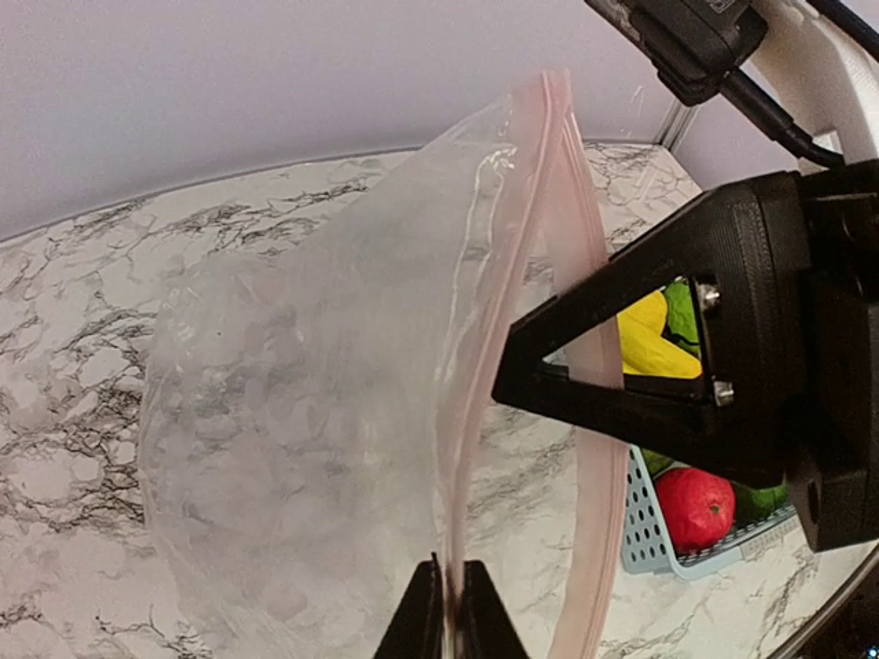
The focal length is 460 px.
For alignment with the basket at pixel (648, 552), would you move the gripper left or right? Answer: right
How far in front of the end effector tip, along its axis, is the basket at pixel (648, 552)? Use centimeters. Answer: 14.2
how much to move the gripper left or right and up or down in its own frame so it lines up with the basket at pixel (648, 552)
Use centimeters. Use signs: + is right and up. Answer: 14.7, -18.1
